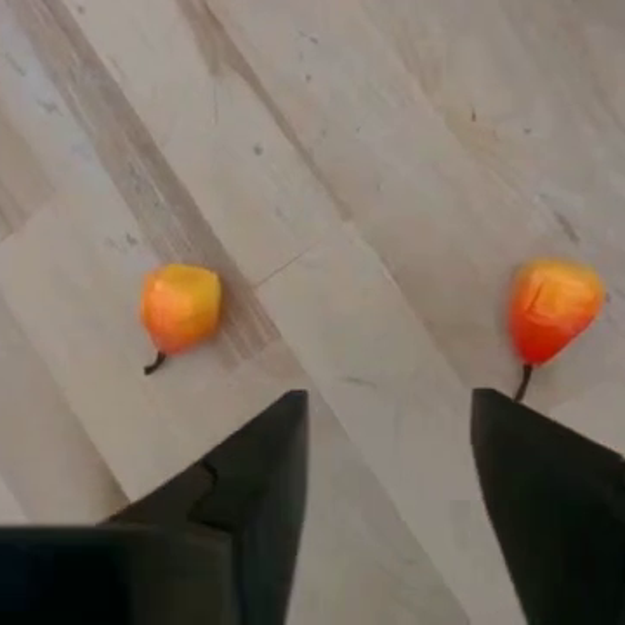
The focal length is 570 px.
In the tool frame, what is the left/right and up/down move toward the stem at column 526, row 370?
0.058 meters right; 0.033 meters down
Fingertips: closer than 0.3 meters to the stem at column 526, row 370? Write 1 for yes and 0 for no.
1
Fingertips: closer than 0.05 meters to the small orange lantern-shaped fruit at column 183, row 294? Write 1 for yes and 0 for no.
0
